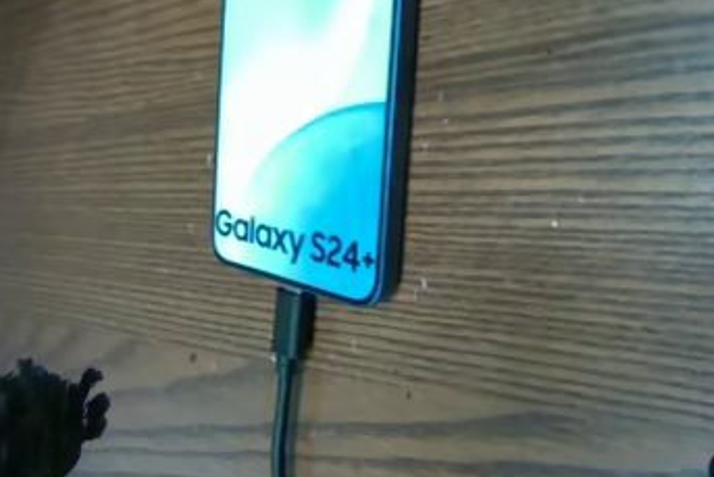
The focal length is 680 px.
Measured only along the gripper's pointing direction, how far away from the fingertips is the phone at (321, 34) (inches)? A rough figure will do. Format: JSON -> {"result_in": 5}
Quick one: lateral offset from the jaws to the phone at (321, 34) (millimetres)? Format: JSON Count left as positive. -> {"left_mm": 26}
